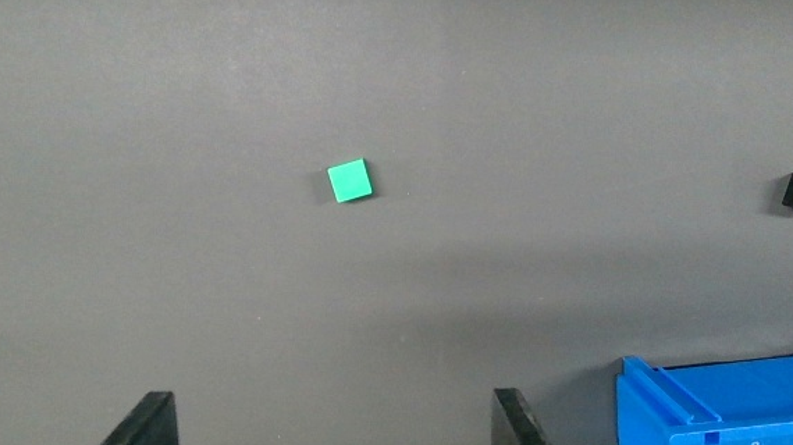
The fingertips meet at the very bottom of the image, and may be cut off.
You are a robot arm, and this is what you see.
Q: Check whether the end effector's approach axis comes within 5 centimetres of the green cube at (348, 178).
A: no
Q: Quick check: fingertips to the green cube at (348, 178), along the approach axis, how far? In cm, please.
A: 39.2 centimetres
